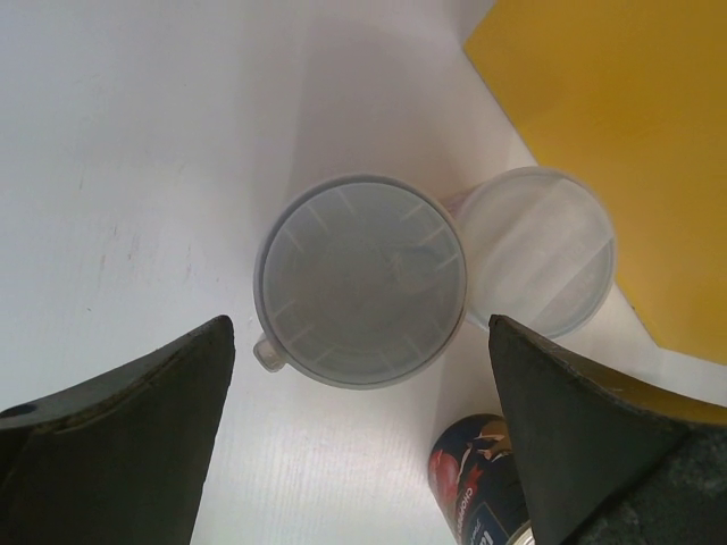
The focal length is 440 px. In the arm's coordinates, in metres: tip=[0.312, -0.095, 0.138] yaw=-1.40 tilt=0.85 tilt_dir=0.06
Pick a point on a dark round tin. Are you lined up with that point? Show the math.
Dark round tin: at (473, 471)
Going straight down, the gripper lands at: (360, 328)
Error right in the image ~ 0.068 m
Error up in the image ~ -0.092 m
Image right, in the arm's axes = (cos(yaw), sin(yaw)) = (cos(-1.40), sin(-1.40)) = (0.170, -0.985)
Image up, in the arm's axes = (-sin(yaw), cos(yaw)) = (0.985, 0.170)
Move = error right * image right + error up * image up = 0.068 * (0.170, -0.985) + (-0.092) * (0.985, 0.170) = (-0.079, -0.083) m
Target = tip + move = (0.312, -0.095) + (-0.079, -0.083) = (0.233, -0.178) m
Distance to move = sqrt((-0.079)**2 + (-0.083)**2) = 0.115 m
Lined up (within 0.02 m)? 0.115 >= 0.02, so no
